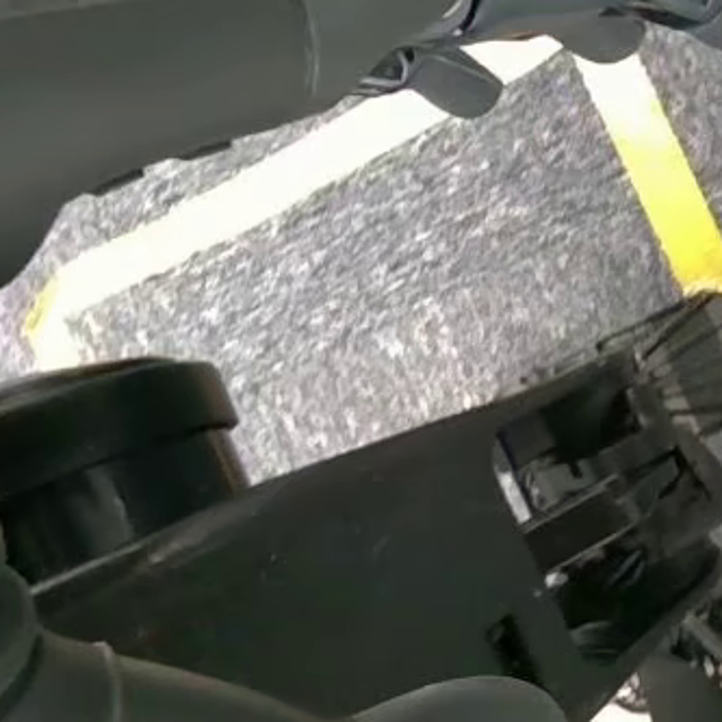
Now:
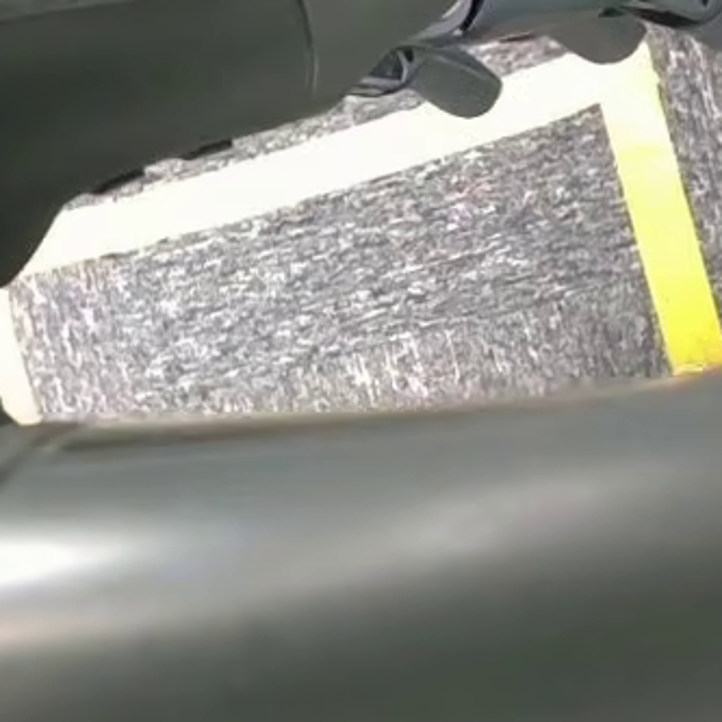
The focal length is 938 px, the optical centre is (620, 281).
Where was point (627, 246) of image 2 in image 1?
[618, 175]
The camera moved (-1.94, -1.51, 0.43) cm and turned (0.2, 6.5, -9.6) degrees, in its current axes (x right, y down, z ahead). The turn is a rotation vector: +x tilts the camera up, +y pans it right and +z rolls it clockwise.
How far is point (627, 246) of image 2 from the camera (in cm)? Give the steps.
Match in image 1: (618, 175)
Lens distortion: small
Without the rotation = (618, 175) rotated by (-0.2, -6.5, 9.6) degrees = (529, 170)
Disparity in x = 529 - 627 = -98 px
Pixels from centre = 529 - 620 = -91 px
Depth = (focal length * move right - pixels from centre * move ahead) / disparity = (938 * (-1.94) - (-91) * 0.43) / (-98) = (-1819.72 - (-39.13)) / (-98) = -1780.59 / (-98) = 18.2 cm
